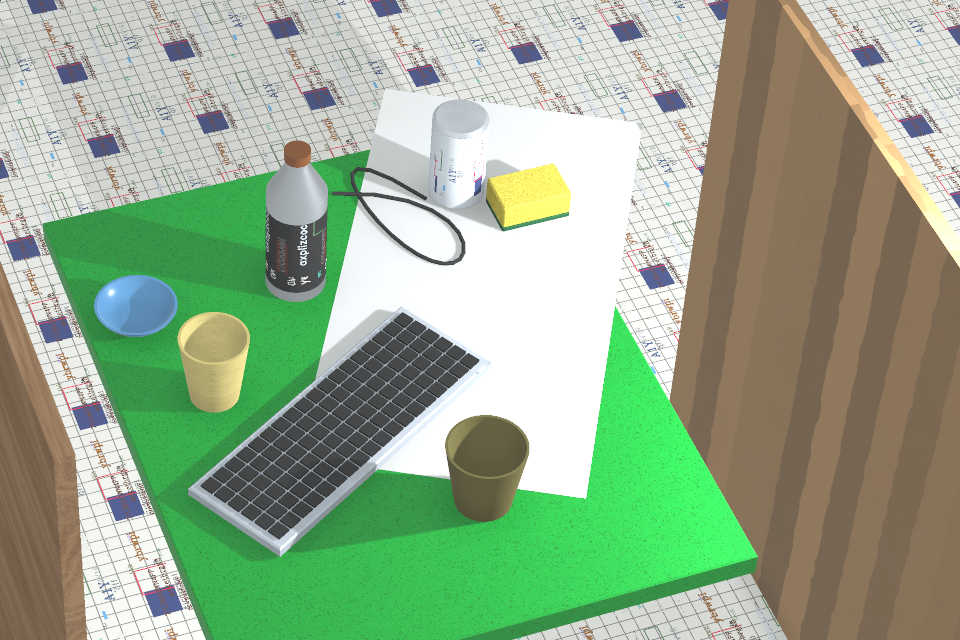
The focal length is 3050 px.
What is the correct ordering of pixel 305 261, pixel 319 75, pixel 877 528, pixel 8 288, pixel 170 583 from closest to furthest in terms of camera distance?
pixel 8 288, pixel 305 261, pixel 877 528, pixel 170 583, pixel 319 75

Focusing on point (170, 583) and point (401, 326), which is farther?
point (170, 583)

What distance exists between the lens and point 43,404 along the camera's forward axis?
2.744m

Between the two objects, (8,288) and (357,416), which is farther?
(357,416)

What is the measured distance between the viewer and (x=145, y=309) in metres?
3.439

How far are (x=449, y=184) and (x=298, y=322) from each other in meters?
0.256

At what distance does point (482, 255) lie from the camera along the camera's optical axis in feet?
11.589

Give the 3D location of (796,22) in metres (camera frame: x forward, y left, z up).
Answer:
(3.546, -0.368, 0.346)

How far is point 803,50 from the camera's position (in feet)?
11.606

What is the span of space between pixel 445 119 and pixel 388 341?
0.920ft

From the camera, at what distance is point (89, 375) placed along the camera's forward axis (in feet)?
14.038

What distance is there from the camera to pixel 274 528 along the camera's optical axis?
3.213m

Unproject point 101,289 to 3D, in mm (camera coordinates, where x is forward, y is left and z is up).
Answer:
(3432, 426, 34)

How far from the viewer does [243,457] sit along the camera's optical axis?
3.279 m

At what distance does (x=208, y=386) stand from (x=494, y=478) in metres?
0.344

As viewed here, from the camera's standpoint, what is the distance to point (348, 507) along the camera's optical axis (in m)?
3.261

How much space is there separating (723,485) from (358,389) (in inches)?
35.56
